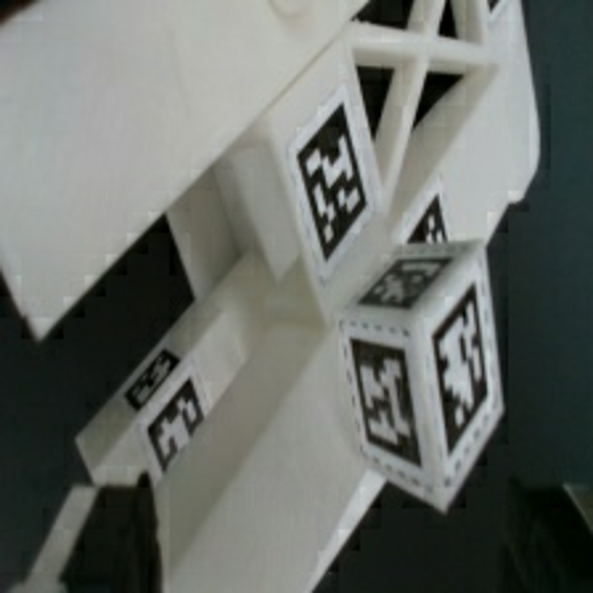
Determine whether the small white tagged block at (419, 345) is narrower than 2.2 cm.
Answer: no
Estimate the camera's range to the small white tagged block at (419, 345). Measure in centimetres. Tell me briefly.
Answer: The small white tagged block at (419, 345) appears at a camera distance of 9.5 cm.
